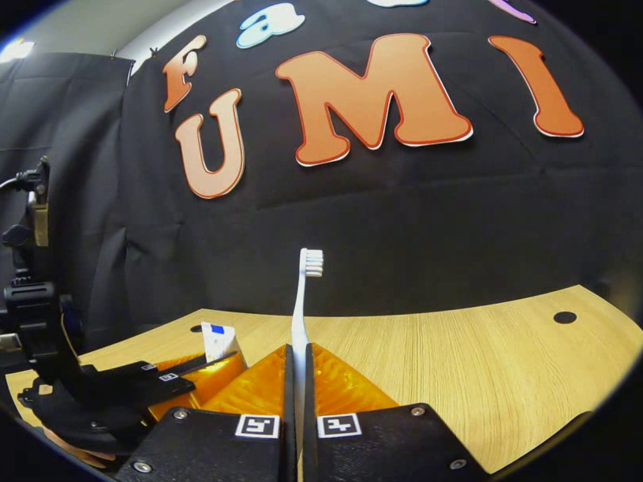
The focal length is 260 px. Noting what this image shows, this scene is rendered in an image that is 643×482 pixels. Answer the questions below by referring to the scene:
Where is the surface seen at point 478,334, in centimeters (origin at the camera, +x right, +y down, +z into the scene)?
(25.8, 17.0, 32.6)

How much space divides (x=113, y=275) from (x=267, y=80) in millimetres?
827

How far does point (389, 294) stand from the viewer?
0.48m

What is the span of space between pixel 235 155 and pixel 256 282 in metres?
0.35

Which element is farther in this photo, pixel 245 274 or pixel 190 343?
pixel 245 274

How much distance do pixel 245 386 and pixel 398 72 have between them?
51.2 centimetres

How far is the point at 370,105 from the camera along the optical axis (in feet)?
1.25

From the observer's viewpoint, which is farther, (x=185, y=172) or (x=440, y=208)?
(x=185, y=172)

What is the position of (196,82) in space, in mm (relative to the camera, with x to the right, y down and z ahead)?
(-361, -543, 546)

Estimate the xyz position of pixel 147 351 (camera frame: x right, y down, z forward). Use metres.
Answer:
(-0.354, 0.266, 0.388)

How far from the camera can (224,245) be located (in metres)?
0.62

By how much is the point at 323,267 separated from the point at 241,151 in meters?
0.34

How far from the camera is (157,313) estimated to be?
693mm

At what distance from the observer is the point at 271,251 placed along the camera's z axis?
561 millimetres

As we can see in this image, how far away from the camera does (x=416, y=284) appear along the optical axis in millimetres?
453

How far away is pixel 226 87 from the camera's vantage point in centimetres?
50.3

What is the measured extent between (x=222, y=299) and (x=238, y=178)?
1.276ft

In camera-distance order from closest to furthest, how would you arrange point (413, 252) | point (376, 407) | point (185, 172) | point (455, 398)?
point (376, 407)
point (455, 398)
point (413, 252)
point (185, 172)

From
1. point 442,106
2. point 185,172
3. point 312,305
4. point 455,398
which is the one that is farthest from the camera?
point 185,172

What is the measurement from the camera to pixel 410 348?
1.144 ft

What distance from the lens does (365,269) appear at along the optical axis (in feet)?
1.59

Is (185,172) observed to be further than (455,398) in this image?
Yes

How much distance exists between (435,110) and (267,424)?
47.1 centimetres
